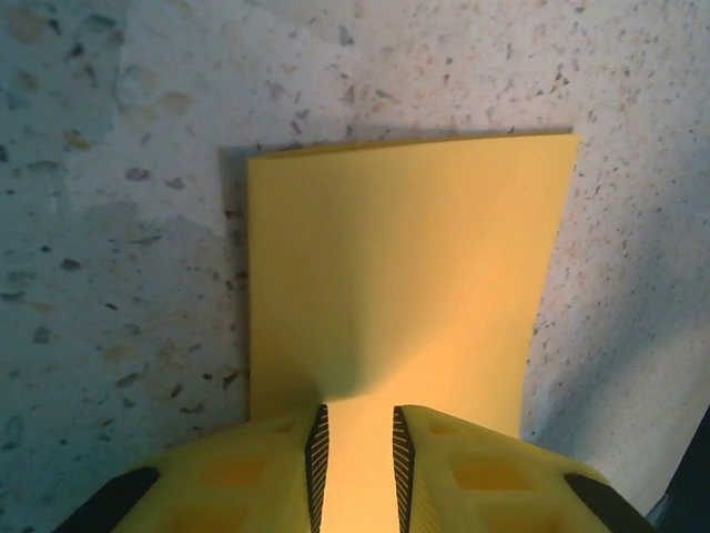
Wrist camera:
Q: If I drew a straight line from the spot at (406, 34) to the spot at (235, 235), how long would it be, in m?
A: It's about 0.045m.
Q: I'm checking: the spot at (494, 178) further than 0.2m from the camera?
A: No.
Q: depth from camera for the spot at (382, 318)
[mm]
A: 90mm or so.
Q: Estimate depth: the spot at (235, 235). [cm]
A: It's about 6.7cm away.
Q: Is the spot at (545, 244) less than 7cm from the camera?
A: No.
